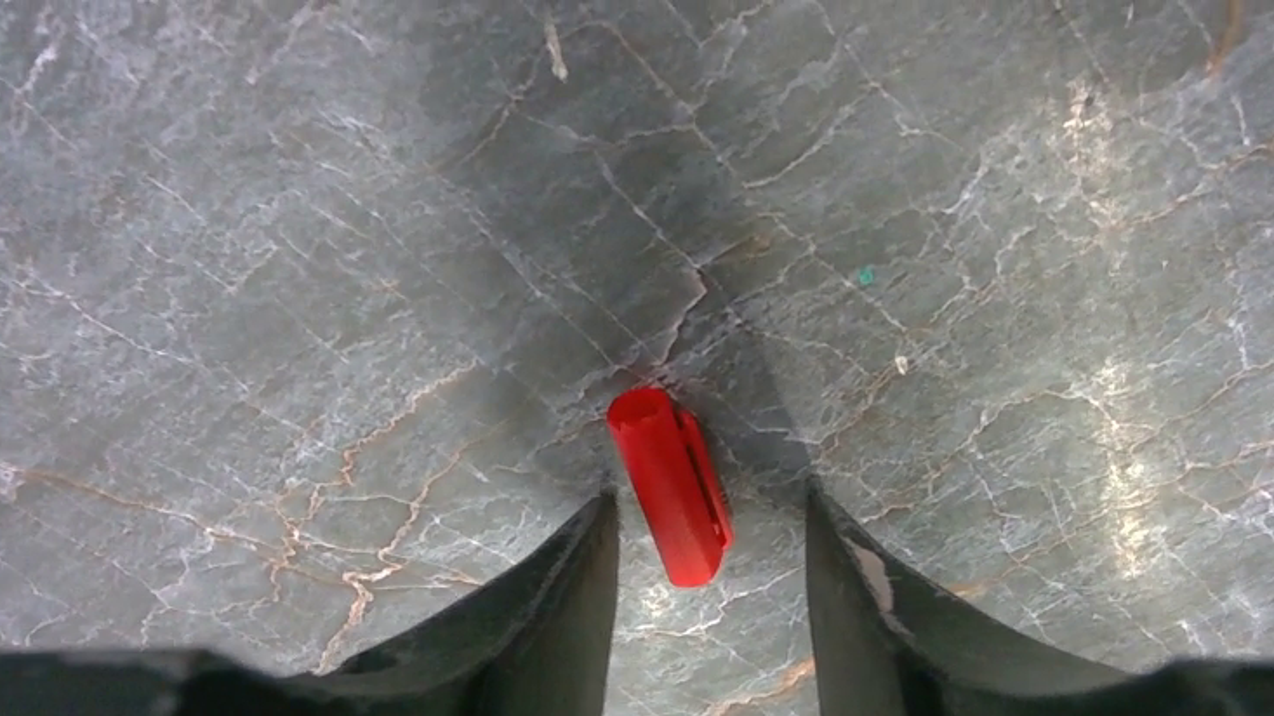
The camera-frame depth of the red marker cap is 13.3cm.
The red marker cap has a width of 1.5cm.
